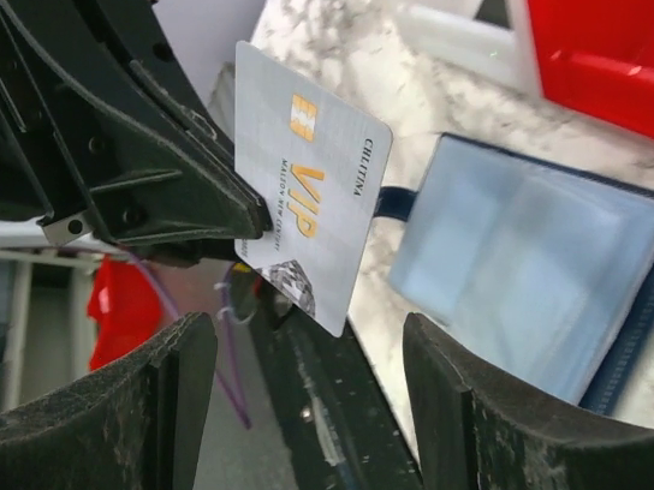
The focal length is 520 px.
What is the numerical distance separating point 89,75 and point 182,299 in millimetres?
552

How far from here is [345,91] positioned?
42.9cm

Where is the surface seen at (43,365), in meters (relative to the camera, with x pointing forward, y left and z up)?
(2.163, 1.190, -0.508)

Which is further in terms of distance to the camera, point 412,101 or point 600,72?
point 412,101

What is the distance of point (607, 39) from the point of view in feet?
0.697

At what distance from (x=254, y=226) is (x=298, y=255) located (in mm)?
17

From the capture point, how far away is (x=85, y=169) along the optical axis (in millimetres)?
197

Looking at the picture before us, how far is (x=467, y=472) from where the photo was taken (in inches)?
3.11

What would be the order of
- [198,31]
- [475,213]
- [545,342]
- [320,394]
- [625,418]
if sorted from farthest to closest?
[198,31], [320,394], [475,213], [545,342], [625,418]

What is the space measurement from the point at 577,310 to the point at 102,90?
208mm

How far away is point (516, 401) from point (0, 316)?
2.595 meters

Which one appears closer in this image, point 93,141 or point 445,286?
point 93,141

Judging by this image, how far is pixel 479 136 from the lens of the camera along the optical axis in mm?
301

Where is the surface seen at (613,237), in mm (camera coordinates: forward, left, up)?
(217, -120, 3)

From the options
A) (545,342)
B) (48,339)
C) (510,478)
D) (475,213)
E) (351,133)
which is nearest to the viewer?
(510,478)

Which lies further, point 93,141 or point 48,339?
point 48,339

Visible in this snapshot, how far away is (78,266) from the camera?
2.521 m

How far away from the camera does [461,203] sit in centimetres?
28.6

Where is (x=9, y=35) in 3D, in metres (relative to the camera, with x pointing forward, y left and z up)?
(0.180, 0.110, 0.072)

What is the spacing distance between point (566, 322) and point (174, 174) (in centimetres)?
17.6

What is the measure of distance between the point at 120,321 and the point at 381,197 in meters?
0.572

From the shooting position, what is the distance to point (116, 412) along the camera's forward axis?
3.11 inches

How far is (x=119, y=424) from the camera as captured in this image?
79 millimetres
